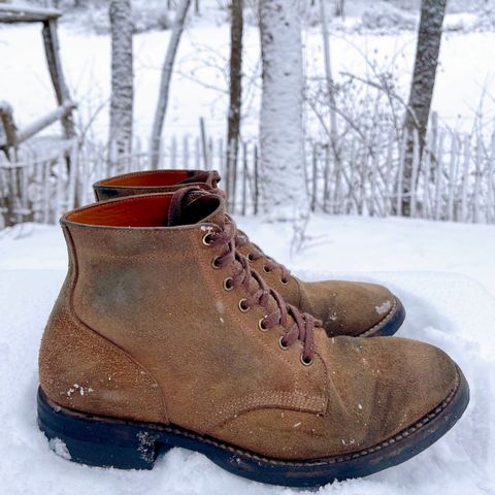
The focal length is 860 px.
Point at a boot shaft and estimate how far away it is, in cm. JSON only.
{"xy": [164, 324], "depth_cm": 58.4}
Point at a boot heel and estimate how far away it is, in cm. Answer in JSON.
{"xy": [97, 438], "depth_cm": 59.4}
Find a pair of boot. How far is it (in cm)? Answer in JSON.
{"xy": [227, 350], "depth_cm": 58.7}
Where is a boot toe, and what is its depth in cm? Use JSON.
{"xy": [393, 384], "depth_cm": 60.9}
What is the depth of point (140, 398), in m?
0.592
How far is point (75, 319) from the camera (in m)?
0.601
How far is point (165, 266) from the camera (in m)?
0.575
